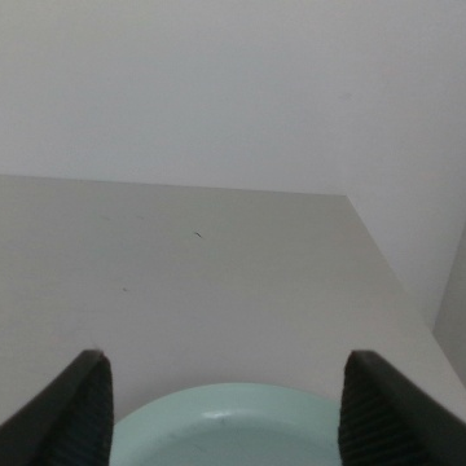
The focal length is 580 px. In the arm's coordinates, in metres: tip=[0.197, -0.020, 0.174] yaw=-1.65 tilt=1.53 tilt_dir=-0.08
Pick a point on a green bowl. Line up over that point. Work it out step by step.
Green bowl: at (227, 421)
Where the gripper would land: below the image
Gap right in the image: about 0.014 m
Gap up in the image: about 0.168 m
Image right, in the arm's axes = (cos(yaw), sin(yaw)) = (cos(-1.65), sin(-1.65)) = (-0.079, -0.997)
Image up, in the arm's axes = (-sin(yaw), cos(yaw)) = (0.997, -0.079)
Move = gap right * image right + gap up * image up = 0.014 * (-0.079, -0.997) + 0.168 * (0.997, -0.079) = (0.166, -0.027) m
Goal = tip + move = (0.197, -0.020) + (0.166, -0.027) = (0.363, -0.047) m
Length of the move = sqrt(0.166^2 + (-0.027)^2) = 0.168 m
Lined up before moving (within 0.02 m)? 0.168 >= 0.02, so no
